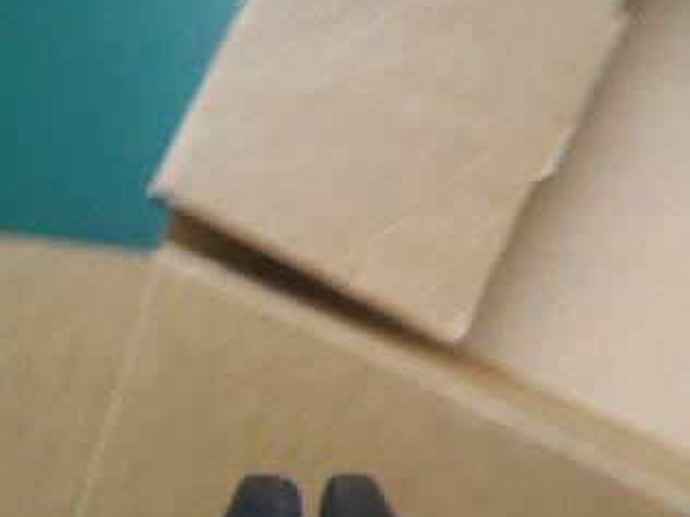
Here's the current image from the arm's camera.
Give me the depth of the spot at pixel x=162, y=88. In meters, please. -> Approx. 0.423 meters.
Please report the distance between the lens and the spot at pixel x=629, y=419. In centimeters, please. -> Approx. 35.3 centimeters.
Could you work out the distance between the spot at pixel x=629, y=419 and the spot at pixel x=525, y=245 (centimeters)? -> Approx. 6.8 centimeters.
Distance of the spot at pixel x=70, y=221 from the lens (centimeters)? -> Approx. 41.9 centimeters.
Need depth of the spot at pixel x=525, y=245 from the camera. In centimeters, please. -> Approx. 37.6 centimeters.
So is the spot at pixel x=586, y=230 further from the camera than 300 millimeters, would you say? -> Yep.
